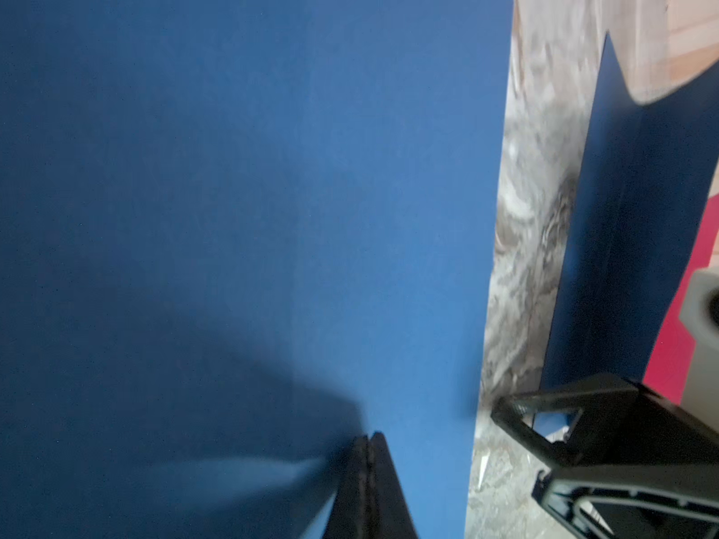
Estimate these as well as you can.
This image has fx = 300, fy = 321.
Can you tell how far the surface at x=616, y=433 is from the camera? Roughly is fine. Don't use digits.
Sixteen centimetres.

Can you tell how far the blue paper at x=225, y=210 is from the camera? Roughly is fine. Don't use digits.
Six centimetres.

Can you tell how far the surface at x=484, y=459 is from the camera? Roughly is fine. Don't use digits.
Sixteen centimetres.

Can you tell how far the surface at x=175, y=489 is from the camera? Roughly is fine. Don't use digits.
Six centimetres.

Can you tell how far the surface at x=263, y=318 is from the camera? Roughly is fine. Don't use digits.
Seven centimetres.

